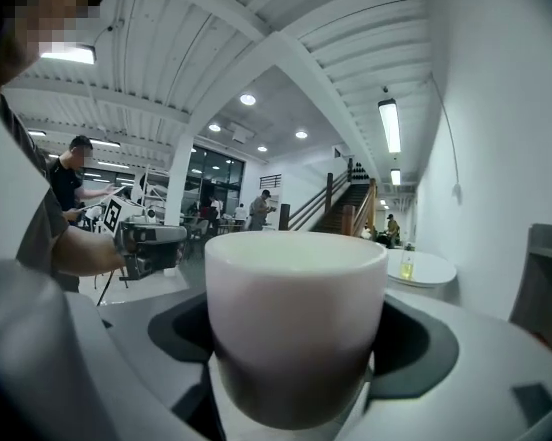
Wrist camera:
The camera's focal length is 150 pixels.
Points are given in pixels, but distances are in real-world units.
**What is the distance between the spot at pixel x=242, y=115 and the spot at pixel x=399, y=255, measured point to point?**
Around 6642 millimeters.

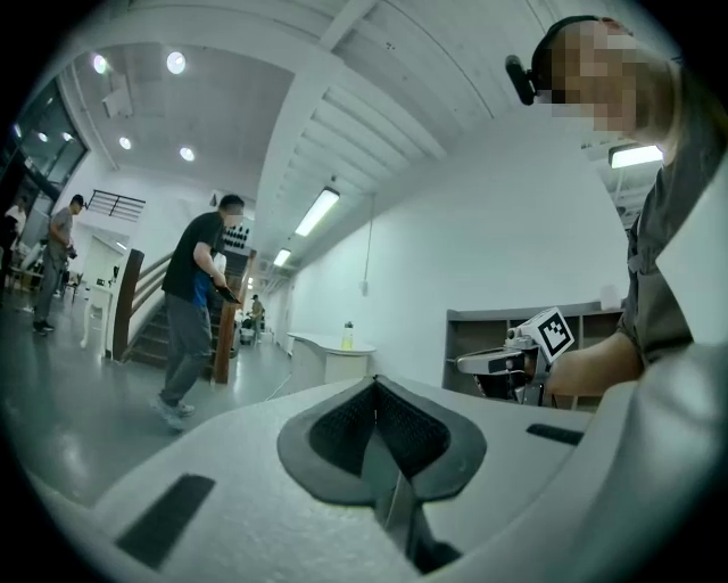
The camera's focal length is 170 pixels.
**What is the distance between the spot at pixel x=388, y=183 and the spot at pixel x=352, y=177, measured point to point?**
Around 446 millimeters.

